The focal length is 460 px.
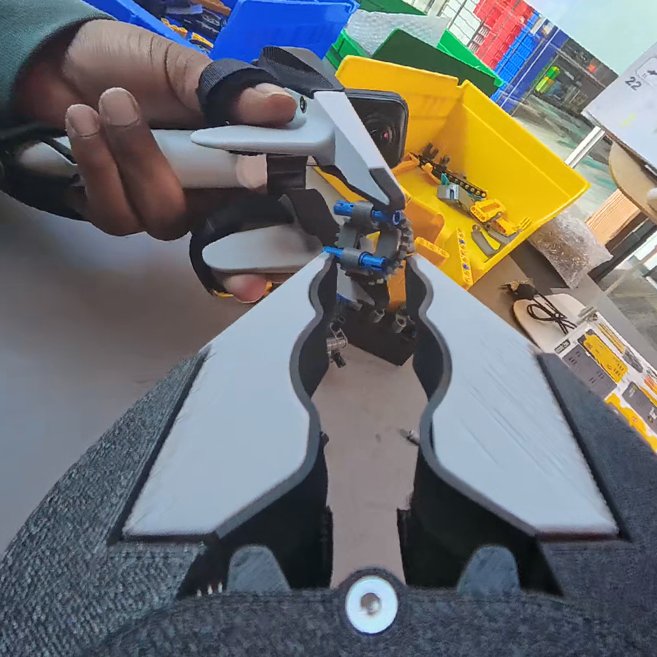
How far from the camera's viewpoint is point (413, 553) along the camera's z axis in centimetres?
22.9

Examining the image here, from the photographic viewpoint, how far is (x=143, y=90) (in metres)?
0.21

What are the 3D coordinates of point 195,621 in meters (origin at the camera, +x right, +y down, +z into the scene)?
(-0.013, 0.031, 0.054)

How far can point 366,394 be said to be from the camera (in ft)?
0.94

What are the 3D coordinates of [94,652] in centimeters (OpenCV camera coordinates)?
(-2.3, 3.3, 5.3)

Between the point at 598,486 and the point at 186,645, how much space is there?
5.7cm

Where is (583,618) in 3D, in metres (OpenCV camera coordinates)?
(0.028, 0.031, 0.050)

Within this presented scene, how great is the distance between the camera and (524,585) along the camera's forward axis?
0.06 m

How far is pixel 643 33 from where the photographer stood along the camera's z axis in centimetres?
332.1

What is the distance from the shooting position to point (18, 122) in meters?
0.23

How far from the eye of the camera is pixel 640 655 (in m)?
0.05

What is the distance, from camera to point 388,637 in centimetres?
5.2

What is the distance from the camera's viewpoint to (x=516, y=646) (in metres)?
0.05
